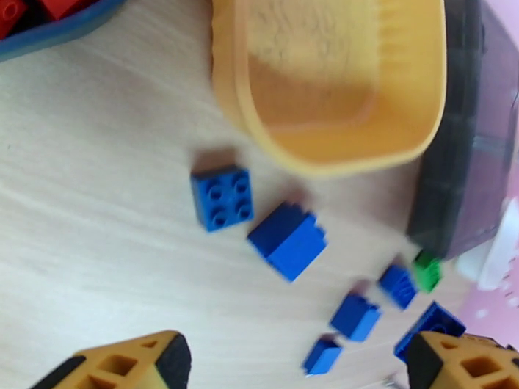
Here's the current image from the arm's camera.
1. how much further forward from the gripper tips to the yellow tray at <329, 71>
Around 171 mm
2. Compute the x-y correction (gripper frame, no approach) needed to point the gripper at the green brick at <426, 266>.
162 mm right, then 152 mm down
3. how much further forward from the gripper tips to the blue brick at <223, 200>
Around 97 mm
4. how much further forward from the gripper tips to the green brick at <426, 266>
Around 216 mm
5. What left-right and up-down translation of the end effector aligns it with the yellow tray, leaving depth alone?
23 mm right, then 71 mm up
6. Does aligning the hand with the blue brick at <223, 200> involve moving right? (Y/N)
N
